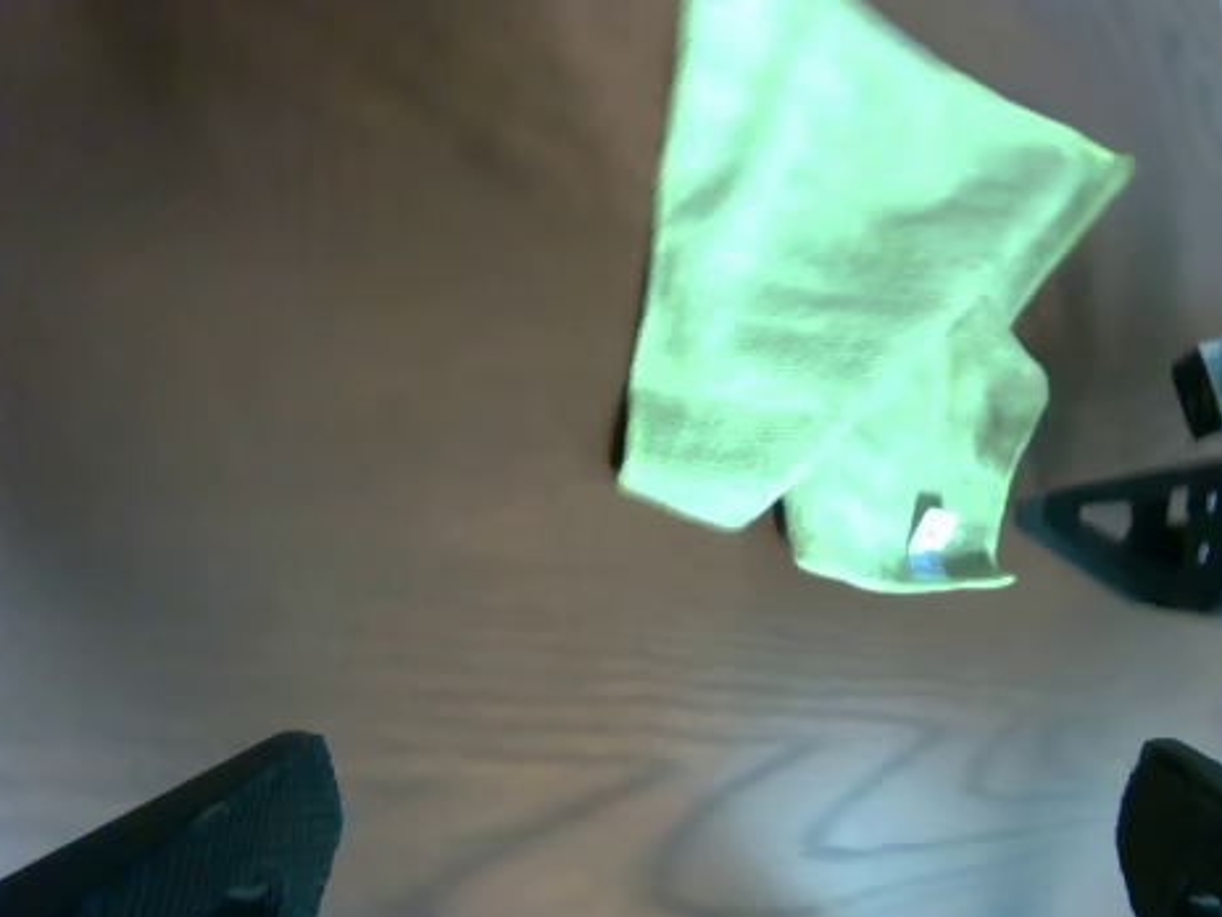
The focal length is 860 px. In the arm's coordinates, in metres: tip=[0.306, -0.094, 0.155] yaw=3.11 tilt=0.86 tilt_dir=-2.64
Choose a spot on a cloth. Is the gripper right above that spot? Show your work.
Cloth: pixel (875, 198)
Spot straight below the gripper: (251, 576)
Error right in the picture ≈ 0.243 m
Error up in the picture ≈ 0.135 m
Picture right, in the arm's axes = (cos(yaw), sin(yaw)) = (cos(3.11), sin(3.11)) = (-1.000, 0.032)
Picture up, in the arm's axes = (-sin(yaw), cos(yaw)) = (-0.032, -1.000)
Move = error right * picture right + error up * picture up = 0.243 * (-1.000, 0.032) + 0.135 * (-0.032, -1.000) = (-0.247, -0.127) m
New position = tip + move = (0.306, -0.094) + (-0.247, -0.127) = (0.059, -0.221) m
Distance to move = sqrt((-0.247)^2 + (-0.127)^2) = 0.278 m
Lined up (within 0.02 m)? 0.278 >= 0.02, so no
